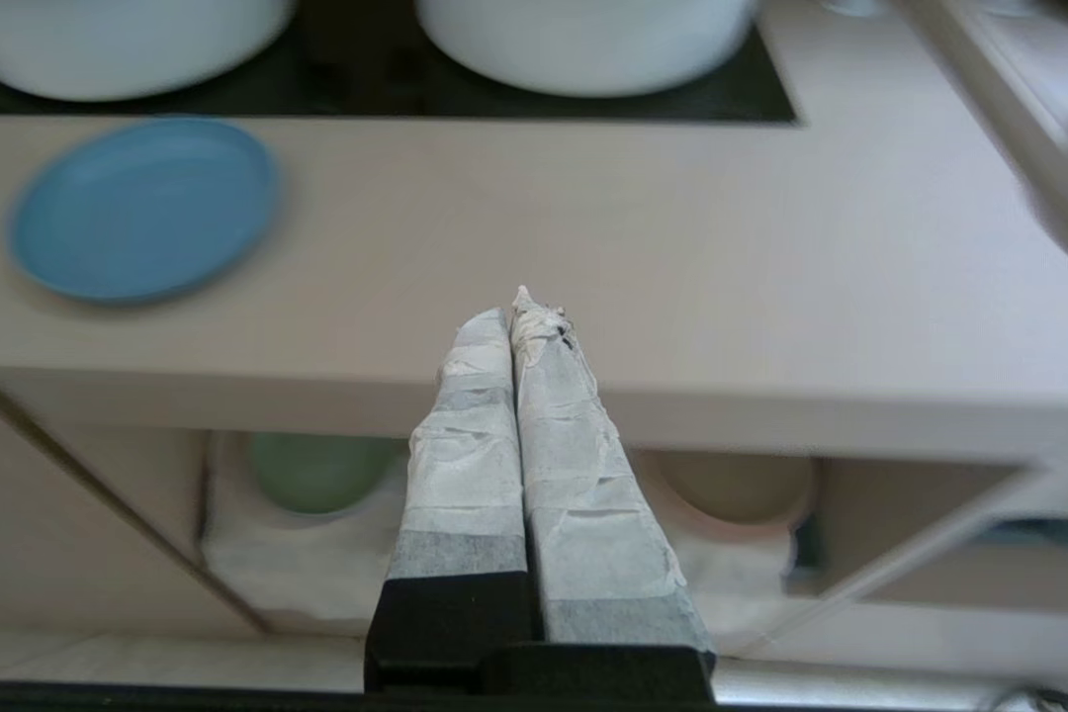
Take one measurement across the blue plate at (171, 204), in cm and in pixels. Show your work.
Actual size ~ 19.1 cm
Endpoints: (13, 257), (276, 169)
Size in the image = sqrt((276 - 13)**2 + (257 - 169)**2) = 277 px
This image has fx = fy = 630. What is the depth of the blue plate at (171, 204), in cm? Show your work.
Depth = focal length * actual size / size in the image = 630 * 19.1 / 277 = 43.4 cm
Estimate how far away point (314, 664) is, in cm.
110.7
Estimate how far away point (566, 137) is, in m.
0.514
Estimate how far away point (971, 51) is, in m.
0.540
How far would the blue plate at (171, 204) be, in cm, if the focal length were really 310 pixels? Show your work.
Depth = focal length * actual size / size in the image = 310 * 19.1 / 277 = 21.4 cm
